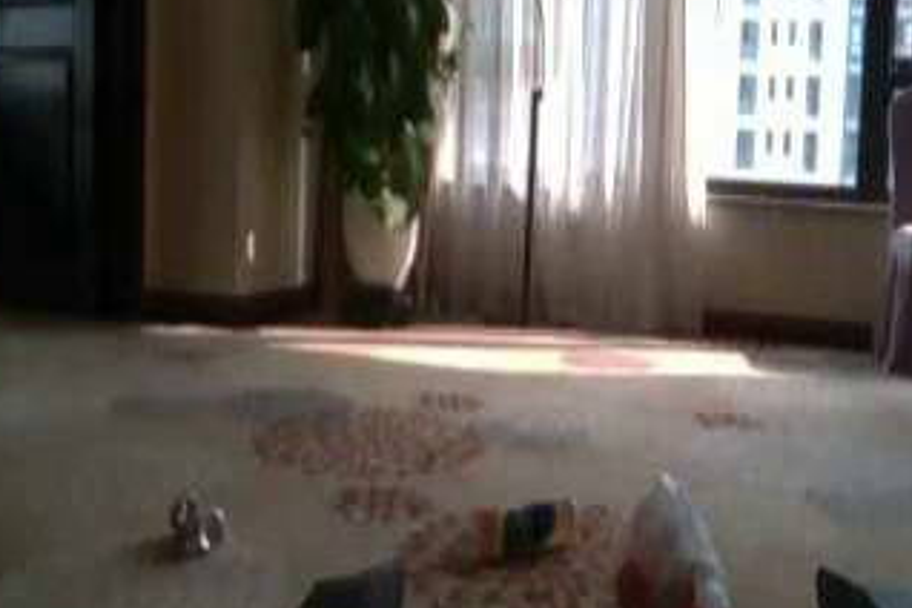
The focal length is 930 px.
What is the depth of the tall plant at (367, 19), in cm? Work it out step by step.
Real size ≈ 61.8 cm
Edges: (296, 29), (449, 8)
Size in pixels = √((449 - 296)² + (29 - 8)²) = 154 px
Depth = focal length × real size / size in pixels = 930 × 61.8 / 154 = 373.2 cm
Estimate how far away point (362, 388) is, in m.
2.727
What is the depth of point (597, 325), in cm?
421.8
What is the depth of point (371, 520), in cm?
174.5
